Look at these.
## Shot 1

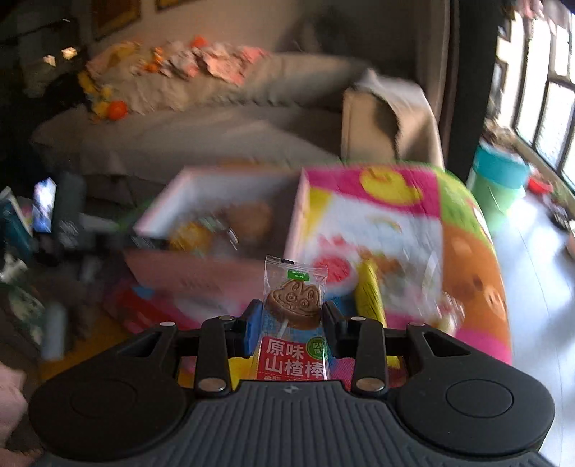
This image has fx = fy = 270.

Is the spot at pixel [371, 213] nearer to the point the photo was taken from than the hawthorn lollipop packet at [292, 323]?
no

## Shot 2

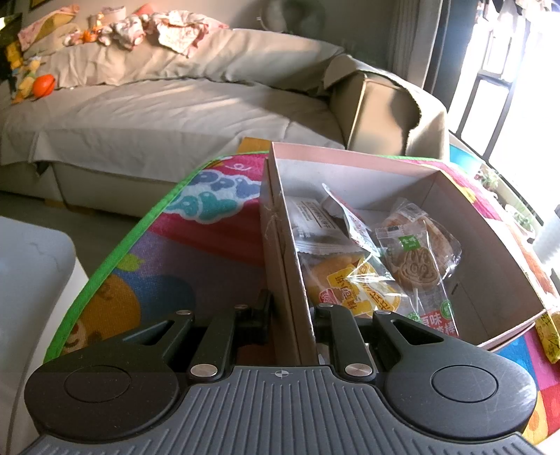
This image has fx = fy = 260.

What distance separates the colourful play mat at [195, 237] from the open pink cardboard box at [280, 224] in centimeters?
9.0 cm

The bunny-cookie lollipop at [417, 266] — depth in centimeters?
17.0 cm

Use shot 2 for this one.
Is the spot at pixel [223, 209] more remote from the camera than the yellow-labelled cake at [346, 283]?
yes

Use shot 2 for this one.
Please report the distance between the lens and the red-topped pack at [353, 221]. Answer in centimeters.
19.0 cm

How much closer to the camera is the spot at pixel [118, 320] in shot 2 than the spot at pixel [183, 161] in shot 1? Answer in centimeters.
80.0 cm

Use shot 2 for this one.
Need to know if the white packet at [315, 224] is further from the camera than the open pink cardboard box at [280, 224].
yes

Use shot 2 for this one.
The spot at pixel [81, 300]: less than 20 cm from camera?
yes

